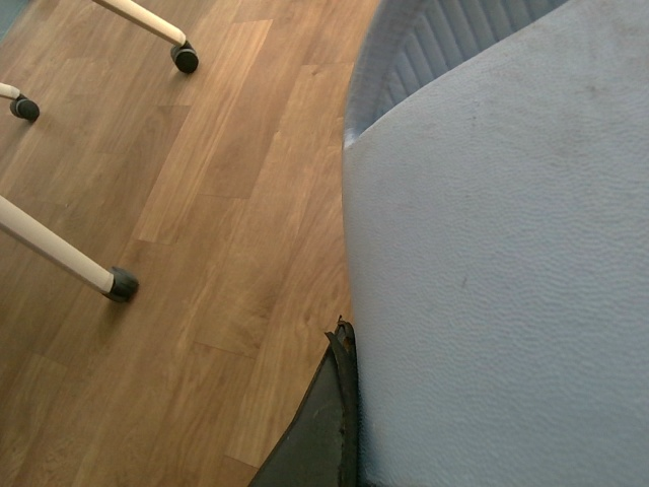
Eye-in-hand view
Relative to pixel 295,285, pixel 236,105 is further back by 21.5 centimeters.
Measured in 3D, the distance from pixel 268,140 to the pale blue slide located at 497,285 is 72.2 centimeters.
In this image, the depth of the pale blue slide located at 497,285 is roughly 6.4 centimeters.
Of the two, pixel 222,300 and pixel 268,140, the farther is pixel 268,140.
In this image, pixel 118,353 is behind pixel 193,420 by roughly 9.7 centimeters.
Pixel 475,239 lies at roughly 6.3 centimeters from the camera.
